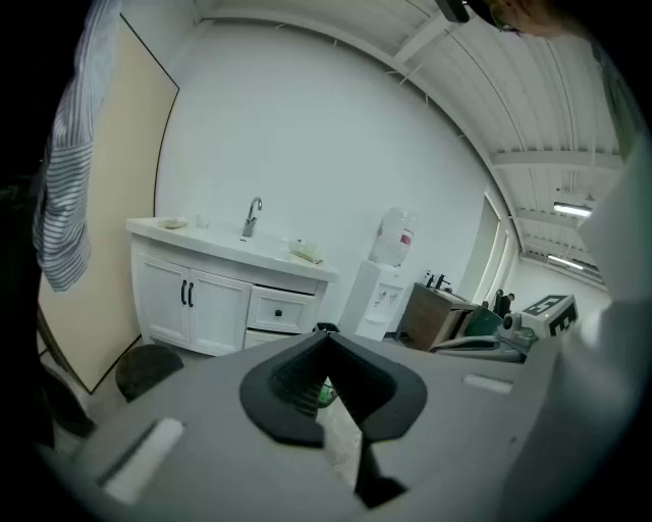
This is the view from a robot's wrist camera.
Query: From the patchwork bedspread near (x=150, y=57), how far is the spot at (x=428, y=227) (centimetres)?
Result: I can't find the patchwork bedspread in this picture.
Query: Checking: how far is the spot at (x=439, y=176) from my camera right now (centimetres)?
Result: 132 cm
Query: Locate the white sink cabinet and estimate the distance from the camera (centimetres).
Result: (x=194, y=305), 57 cm
Query: Give me the depth of the faucet. In centimetres, please.
Result: 89 cm
